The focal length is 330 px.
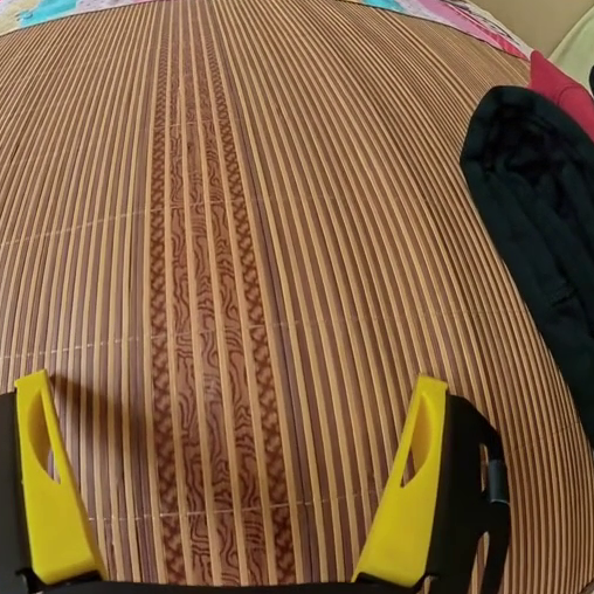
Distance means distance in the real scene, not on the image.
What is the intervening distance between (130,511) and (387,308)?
0.151m

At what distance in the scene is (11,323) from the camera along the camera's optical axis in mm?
124

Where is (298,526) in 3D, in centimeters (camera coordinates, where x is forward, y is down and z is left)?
(11.0, 9.0, -0.4)

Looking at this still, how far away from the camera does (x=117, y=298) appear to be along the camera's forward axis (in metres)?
0.141

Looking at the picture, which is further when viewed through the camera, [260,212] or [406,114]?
[406,114]

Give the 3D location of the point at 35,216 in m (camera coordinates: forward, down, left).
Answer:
(0.157, -0.058, 0.152)

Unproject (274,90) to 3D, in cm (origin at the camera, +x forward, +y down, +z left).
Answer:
(24.2, -16.6, 1.1)

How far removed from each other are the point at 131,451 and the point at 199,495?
1.33 inches

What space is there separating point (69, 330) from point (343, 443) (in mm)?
137

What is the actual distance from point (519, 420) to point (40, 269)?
10.77 inches

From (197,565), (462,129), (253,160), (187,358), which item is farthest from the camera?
(462,129)

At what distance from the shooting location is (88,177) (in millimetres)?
176

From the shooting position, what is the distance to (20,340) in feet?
0.398

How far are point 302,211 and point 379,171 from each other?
0.069 metres

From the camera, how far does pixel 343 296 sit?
0.533ft

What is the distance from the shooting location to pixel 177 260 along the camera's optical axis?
0.156 m

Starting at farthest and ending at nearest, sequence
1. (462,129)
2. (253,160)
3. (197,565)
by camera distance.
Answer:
(462,129) → (253,160) → (197,565)

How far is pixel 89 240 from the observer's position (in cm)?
15.4

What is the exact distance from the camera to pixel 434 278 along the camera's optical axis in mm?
180

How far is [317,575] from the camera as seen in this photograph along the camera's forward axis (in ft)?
0.332

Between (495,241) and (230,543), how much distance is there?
232mm

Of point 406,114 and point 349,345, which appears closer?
point 349,345

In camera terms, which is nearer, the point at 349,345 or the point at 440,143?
the point at 349,345
